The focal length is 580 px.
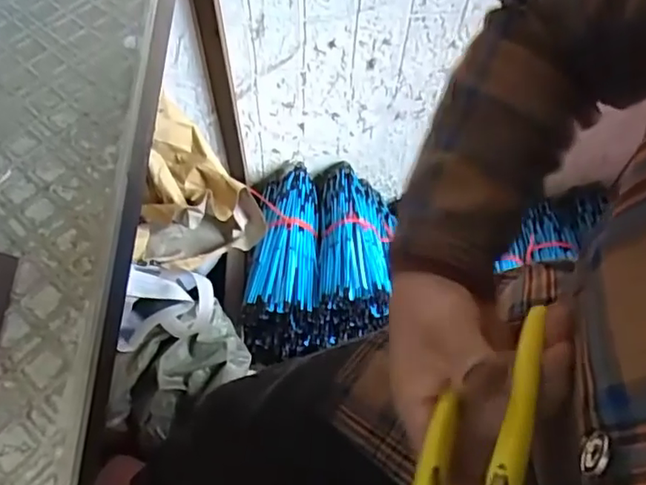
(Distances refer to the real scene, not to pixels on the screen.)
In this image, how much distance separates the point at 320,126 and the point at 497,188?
0.729 m

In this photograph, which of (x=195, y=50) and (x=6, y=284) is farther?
(x=195, y=50)

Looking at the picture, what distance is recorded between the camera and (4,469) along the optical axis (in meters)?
0.252

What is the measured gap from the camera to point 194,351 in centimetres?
89.3

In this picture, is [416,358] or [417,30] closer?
[416,358]

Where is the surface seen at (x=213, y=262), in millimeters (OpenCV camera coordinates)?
(-176, 31, 930)

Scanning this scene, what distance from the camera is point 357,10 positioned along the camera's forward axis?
0.816 metres

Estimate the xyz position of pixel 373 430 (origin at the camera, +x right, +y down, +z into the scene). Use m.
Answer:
(0.041, 0.151, 0.473)

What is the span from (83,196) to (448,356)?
0.217 meters

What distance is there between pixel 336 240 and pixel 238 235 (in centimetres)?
16.6

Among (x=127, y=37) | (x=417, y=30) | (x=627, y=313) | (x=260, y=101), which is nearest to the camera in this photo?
(x=627, y=313)

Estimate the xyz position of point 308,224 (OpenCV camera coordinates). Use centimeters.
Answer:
(-2.5, -3.2, 101.5)

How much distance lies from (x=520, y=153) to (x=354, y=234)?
2.207 ft

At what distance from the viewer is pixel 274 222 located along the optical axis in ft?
3.287

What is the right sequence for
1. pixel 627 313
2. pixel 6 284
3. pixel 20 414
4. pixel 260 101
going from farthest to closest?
pixel 260 101 > pixel 6 284 > pixel 20 414 > pixel 627 313

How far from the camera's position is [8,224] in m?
0.317

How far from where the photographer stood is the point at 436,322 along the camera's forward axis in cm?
28.1

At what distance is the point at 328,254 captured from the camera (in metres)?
0.975

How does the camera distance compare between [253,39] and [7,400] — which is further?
[253,39]

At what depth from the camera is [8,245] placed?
0.311 meters

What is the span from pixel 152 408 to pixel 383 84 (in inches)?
24.77

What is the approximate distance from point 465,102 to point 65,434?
26.7 cm

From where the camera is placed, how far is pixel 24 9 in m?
0.413
